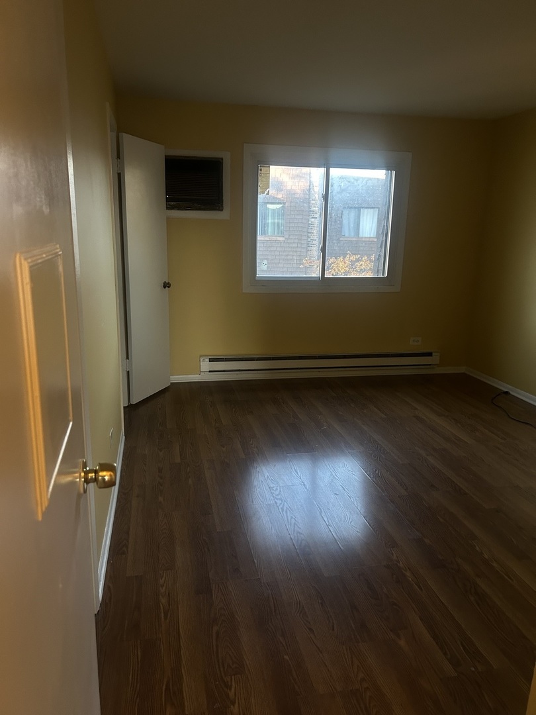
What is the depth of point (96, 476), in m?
1.026
